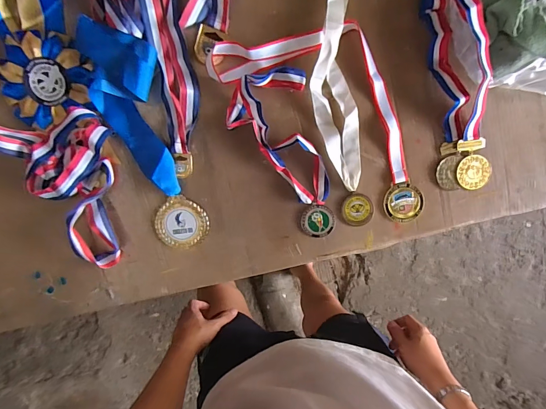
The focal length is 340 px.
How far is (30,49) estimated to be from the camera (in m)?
0.484

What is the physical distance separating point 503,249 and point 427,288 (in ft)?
1.085

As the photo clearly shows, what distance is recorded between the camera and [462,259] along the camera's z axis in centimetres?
125.3

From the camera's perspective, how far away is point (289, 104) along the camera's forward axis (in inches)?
19.27

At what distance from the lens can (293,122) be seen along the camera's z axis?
0.493 metres

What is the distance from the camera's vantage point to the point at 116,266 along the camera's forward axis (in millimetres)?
524

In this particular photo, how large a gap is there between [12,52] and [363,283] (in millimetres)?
1165

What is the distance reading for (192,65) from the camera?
0.491m

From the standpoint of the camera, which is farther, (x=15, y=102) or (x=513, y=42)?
(x=15, y=102)

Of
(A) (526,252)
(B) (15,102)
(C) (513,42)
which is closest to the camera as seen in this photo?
(C) (513,42)

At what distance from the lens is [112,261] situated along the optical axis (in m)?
0.520

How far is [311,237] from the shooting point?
0.504 m

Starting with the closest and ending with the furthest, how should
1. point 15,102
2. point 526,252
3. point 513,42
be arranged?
point 513,42
point 15,102
point 526,252

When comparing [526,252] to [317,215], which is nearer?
[317,215]

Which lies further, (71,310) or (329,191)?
(71,310)

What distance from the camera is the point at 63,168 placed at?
0.490 m

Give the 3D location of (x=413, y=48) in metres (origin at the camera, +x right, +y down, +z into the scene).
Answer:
(0.194, -0.212, 0.466)

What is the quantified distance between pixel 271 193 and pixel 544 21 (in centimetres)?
41.0

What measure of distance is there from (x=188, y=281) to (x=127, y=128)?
9.17 inches

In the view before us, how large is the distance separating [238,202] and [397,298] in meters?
1.007

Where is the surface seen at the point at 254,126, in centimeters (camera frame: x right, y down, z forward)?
(-2.2, -10.4, 47.4)

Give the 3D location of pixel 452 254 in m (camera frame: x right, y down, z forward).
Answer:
(0.692, 0.191, 1.249)

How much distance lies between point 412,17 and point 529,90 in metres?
0.191
